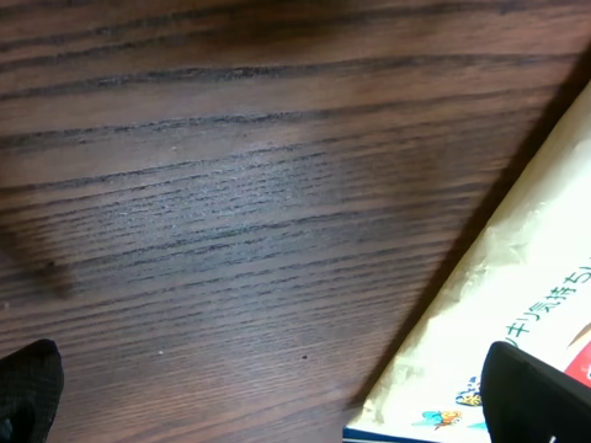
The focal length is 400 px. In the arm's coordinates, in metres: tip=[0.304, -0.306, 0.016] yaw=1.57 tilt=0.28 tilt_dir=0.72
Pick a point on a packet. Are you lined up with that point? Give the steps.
Packet: pixel (549, 289)
Spot straight below the gripper: (246, 292)
Gap right in the picture: about 0.087 m
Gap up in the picture: about -0.001 m
Picture right, in the arm's axes = (cos(yaw), sin(yaw)) = (cos(1.57), sin(1.57)) = (0.001, 1.000)
Picture up, in the arm's axes = (-sin(yaw), cos(yaw)) = (-1.000, 0.001)
Move = gap right * picture right + gap up * picture up = 0.087 * (0.001, 1.000) + (-0.001) * (-1.000, 0.001) = (0.001, 0.087) m
Goal = tip + move = (0.304, -0.306) + (0.001, 0.087) = (0.305, -0.219) m
Distance to move = sqrt(0.001^2 + 0.087^2) = 0.087 m
Lined up (within 0.02 m)? 0.087 >= 0.02, so no
